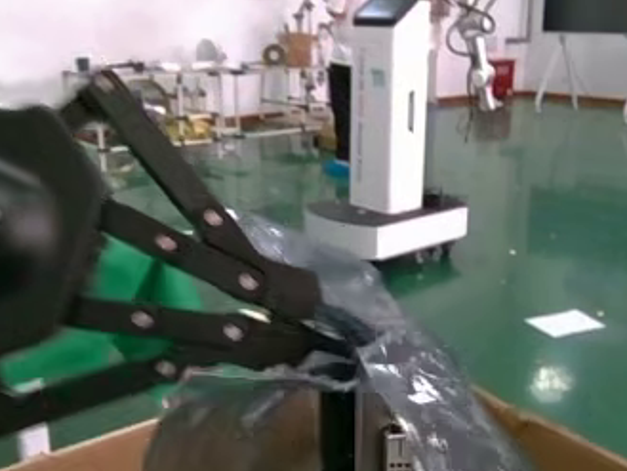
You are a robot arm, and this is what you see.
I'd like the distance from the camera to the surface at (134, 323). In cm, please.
22.0 cm
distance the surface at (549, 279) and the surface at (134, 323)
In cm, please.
315.8 cm
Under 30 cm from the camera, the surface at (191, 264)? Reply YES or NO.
YES
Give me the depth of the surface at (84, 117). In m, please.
0.226 m
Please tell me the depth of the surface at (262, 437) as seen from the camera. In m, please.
0.191 m
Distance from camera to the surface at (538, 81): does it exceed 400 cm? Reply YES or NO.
YES
